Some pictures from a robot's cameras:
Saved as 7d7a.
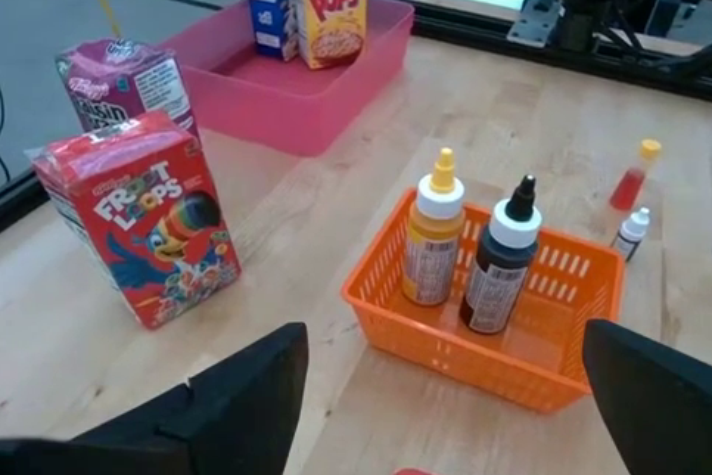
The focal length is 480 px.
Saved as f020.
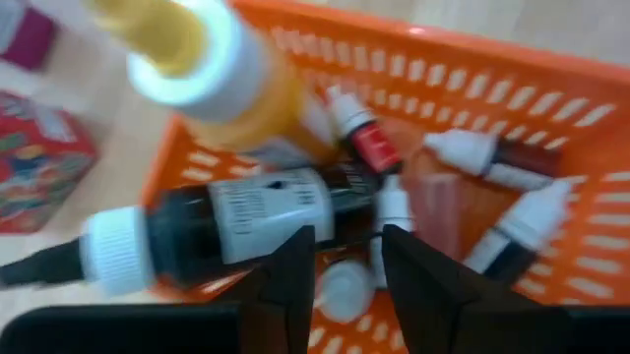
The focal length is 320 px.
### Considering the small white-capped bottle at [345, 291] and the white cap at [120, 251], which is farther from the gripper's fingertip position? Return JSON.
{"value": "white cap"}

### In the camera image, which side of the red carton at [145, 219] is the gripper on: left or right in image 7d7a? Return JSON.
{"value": "right"}

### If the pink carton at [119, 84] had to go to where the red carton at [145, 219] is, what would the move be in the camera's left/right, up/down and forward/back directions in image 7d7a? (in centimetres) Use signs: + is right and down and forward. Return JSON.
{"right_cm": 3.9, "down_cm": 9.1, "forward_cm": -3.9}

